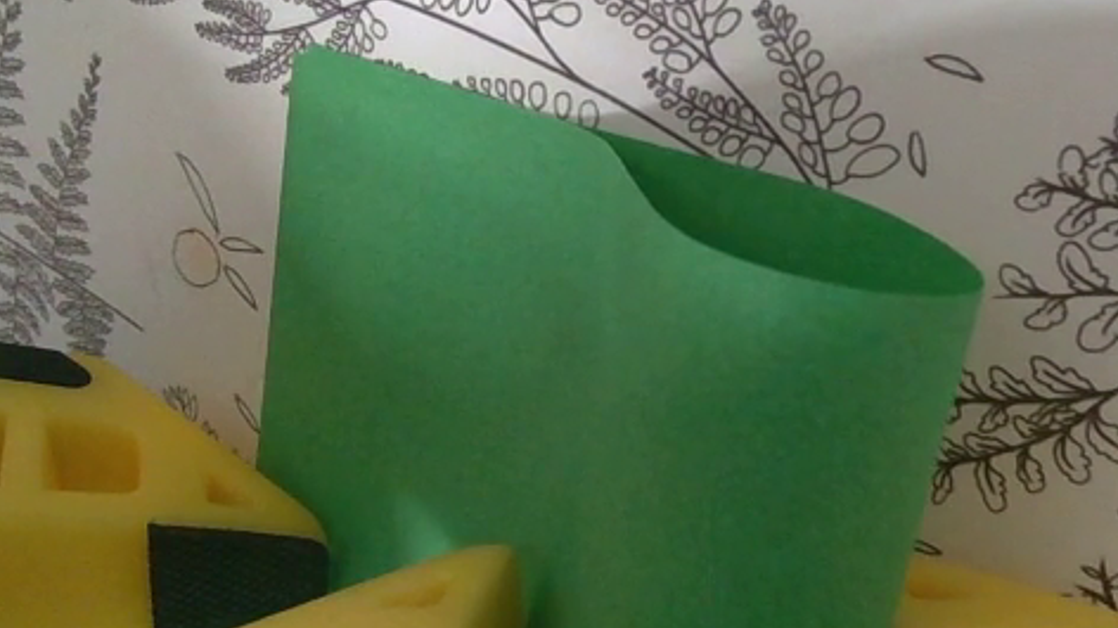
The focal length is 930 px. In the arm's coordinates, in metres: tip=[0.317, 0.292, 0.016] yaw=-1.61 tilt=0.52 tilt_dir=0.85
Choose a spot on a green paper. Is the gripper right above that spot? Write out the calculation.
Green paper: at (650, 368)
Where the gripper would land: (677, 584)
Gap right in the picture ≈ 0.006 m (measured parallel to the ground, though from here the point appears left of the landing spot)
Gap up in the picture ≈ 0.028 m
Picture right, in the arm's axes = (cos(yaw), sin(yaw)) = (cos(-1.61), sin(-1.61)) = (-0.039, -0.999)
Picture up, in the arm's axes = (-sin(yaw), cos(yaw)) = (0.999, -0.039)
Move = gap right · picture right + gap up · picture up = 0.006 · (-0.039, -0.999) + 0.028 · (0.999, -0.039) = (0.028, -0.007) m
Goal = tip + move = (0.317, 0.292) + (0.028, -0.007) = (0.345, 0.285) m
Length of the move = √(0.028² + (-0.007)²) = 0.029 m
Lined up (within 0.02 m)? 0.029 ≥ 0.02, so no
